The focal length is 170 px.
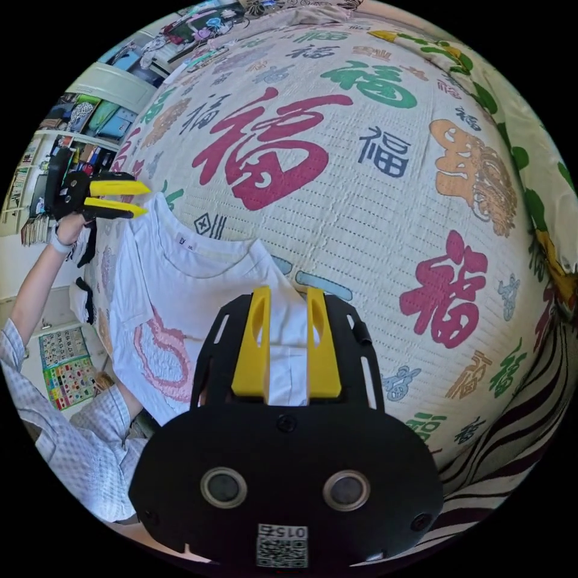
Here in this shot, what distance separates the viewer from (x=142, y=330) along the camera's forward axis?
0.922ft

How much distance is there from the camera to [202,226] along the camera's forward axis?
197 millimetres

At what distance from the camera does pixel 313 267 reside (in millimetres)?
171

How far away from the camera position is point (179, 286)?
223 mm

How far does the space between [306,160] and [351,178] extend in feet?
0.175

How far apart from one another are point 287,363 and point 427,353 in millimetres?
168

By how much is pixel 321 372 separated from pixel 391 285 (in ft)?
0.428

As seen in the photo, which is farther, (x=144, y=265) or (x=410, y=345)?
(x=144, y=265)

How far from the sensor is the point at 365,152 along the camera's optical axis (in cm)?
13.5

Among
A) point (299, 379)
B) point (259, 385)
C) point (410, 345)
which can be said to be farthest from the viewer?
point (299, 379)

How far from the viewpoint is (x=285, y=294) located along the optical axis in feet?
0.595

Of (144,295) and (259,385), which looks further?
(144,295)

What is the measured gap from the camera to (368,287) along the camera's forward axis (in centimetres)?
16.0

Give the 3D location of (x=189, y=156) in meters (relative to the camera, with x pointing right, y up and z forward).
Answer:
(-0.164, 0.222, 0.190)

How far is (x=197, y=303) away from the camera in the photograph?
21.7 centimetres

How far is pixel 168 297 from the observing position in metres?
0.234

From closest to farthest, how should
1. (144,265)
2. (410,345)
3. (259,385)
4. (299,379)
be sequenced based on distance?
(259,385) → (410,345) → (299,379) → (144,265)

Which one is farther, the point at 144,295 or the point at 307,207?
the point at 144,295

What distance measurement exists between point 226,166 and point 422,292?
277mm

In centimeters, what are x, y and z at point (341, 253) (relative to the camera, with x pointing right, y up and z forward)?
(5.0, 4.1, 16.2)

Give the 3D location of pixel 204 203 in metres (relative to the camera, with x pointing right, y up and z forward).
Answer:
(-0.117, 0.121, 0.192)

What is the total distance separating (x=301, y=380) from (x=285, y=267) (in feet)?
0.450

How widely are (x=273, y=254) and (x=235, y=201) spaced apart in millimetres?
83
